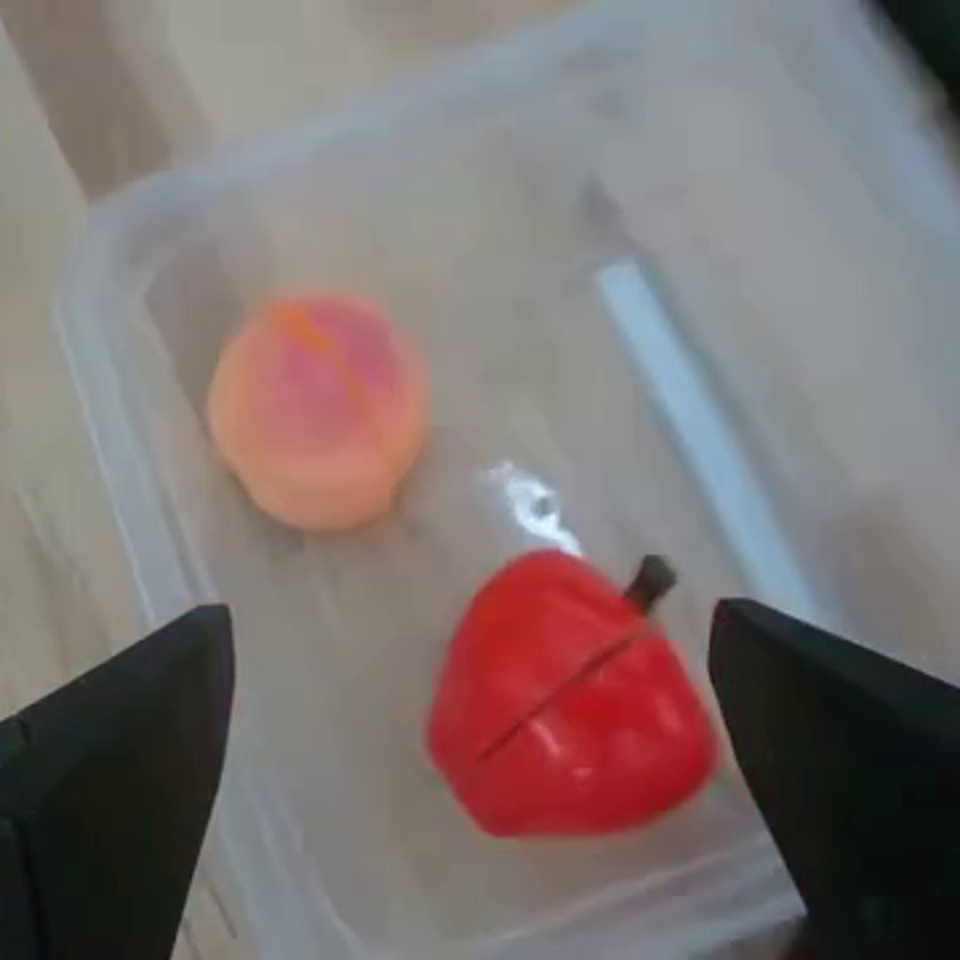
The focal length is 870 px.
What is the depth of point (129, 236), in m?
0.25
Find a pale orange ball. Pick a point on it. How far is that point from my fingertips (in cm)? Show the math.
Where the fingertips would meet: at (475, 633), depth ≈ 10.9 cm
Pale orange ball: at (321, 385), depth ≈ 18.9 cm
Ahead = object depth − fingertip depth = 18.9 − 10.9 = 8.0 cm
Right of the fingertips ≈ -2.6 cm
Down from the fingertips ≈ -4.0 cm
Total distance = √(ahead² + right² + down²) = √(8.0² + (-2.6)² + (-4.0)²) = 9.3 cm
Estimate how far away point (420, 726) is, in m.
0.22
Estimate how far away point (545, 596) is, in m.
0.17
